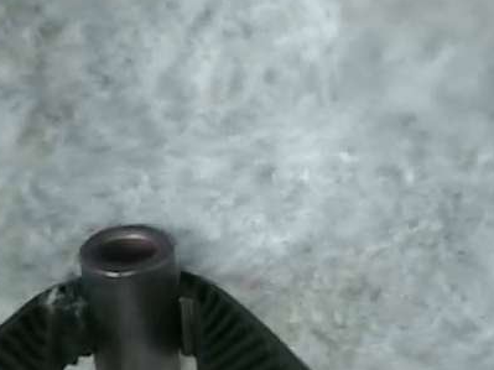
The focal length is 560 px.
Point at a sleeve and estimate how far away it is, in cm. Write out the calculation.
Position in the image: (130, 337)
Edge pixels: (92, 320), (179, 315)
Size in pixels = sqrt((179 - 92)^2 + (320 - 315)^2) = 87 px
Real size ≈ 1.7 cm
Depth = focal length * real size / size in pixels = 560 * 1.7 / 87 = 10.9 cm
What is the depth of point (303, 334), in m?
0.125
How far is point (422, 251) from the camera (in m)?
0.118
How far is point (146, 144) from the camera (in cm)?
10.4
